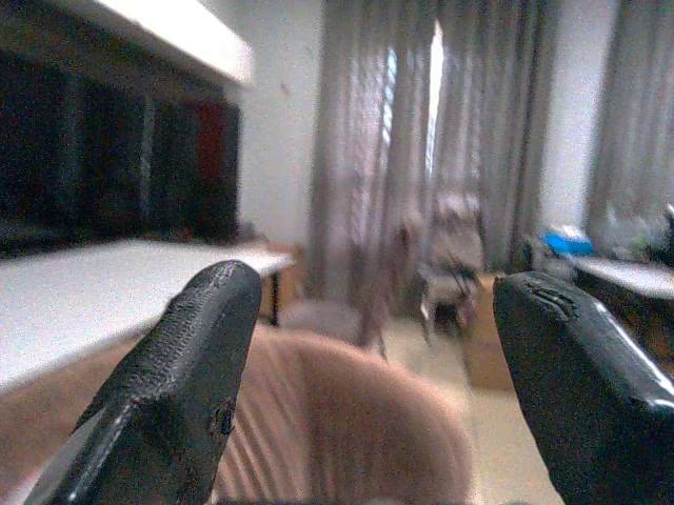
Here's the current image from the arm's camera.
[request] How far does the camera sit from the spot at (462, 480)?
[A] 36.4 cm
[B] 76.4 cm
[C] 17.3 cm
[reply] B
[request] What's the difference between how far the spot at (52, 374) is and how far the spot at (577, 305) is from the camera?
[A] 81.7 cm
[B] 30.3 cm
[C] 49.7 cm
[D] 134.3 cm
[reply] C
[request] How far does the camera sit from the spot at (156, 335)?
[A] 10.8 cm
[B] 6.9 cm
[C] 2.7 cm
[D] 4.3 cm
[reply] B
